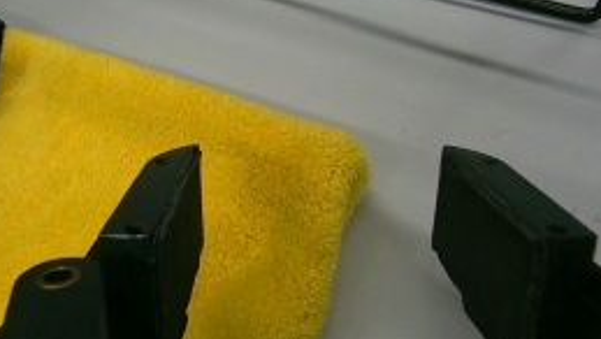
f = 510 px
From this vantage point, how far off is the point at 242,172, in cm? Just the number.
12.4
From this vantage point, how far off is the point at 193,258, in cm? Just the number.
8.7
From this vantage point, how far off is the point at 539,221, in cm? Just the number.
7.0
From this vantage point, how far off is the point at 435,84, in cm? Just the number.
15.3
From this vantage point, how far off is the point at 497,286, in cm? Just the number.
7.7
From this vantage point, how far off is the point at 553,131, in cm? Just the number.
13.8
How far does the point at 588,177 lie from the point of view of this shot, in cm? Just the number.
12.9
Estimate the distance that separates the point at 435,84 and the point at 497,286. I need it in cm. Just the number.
8.8
